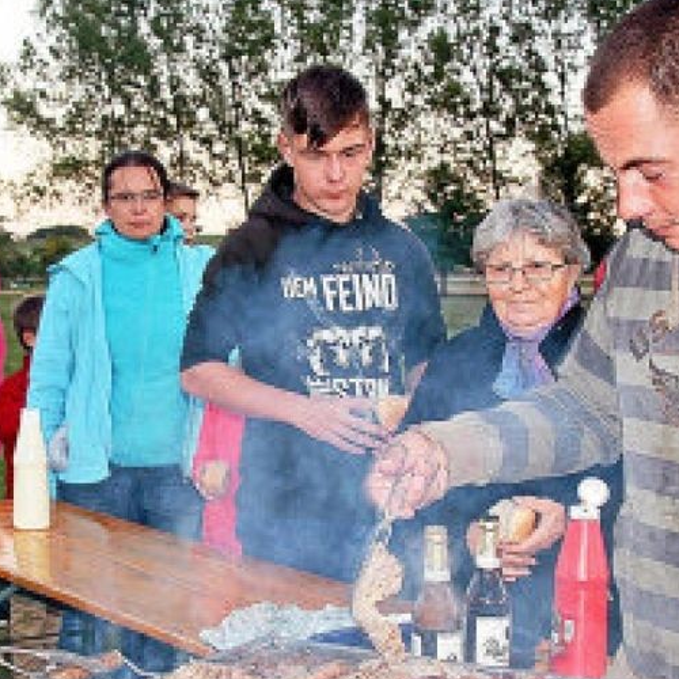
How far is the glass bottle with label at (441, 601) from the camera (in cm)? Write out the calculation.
Edge pixels: (438, 524), (437, 660)
True size: about 35.0 cm
Size in the image = sqrt((438 - 437)^2 + (660 - 524)^2) = 136 px
Focal length: about 1270 px
Depth = focal length * true size / size in the image = 1270 * 35.0 / 136 = 326.8 cm
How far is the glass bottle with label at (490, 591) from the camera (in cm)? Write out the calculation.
Edge pixels: (489, 516), (489, 667)
True size: about 36.8 cm
Size in the image = 667 - 516 = 151 px
Depth = focal length * true size / size in the image = 1270 * 36.8 / 151 = 309.5 cm
